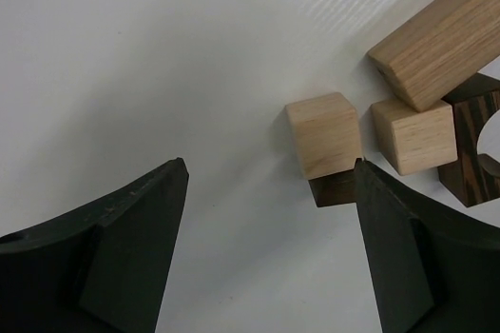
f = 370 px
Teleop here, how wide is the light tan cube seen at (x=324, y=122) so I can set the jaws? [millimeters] 29 millimeters
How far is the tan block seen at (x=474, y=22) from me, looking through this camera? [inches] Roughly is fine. The tan block seen at (x=474, y=22) sits about 6 inches away.
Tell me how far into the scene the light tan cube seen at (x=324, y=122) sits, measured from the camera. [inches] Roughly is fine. Roughly 6 inches from the viewpoint.
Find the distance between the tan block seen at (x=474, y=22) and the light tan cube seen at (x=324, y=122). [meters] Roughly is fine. I'd say 0.08 meters.
